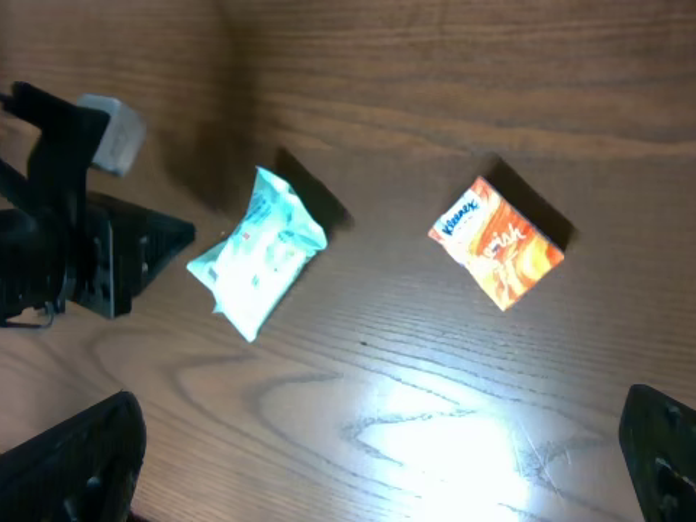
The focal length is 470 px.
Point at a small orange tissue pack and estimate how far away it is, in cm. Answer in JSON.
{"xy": [489, 238], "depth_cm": 29.5}
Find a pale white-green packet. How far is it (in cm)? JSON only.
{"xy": [248, 268], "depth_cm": 36.8}
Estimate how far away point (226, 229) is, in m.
0.410
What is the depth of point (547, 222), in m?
0.312
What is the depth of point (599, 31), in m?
0.293
